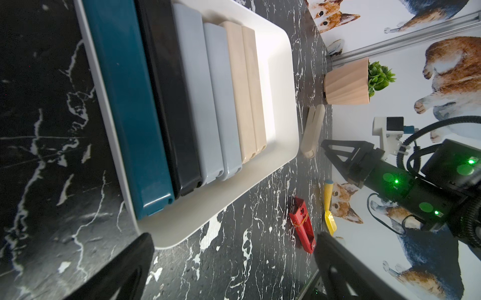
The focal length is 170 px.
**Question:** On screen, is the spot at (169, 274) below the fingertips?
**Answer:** Yes.

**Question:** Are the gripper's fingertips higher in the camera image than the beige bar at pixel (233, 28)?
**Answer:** No.

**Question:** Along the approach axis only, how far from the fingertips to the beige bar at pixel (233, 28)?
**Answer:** 13.4cm.

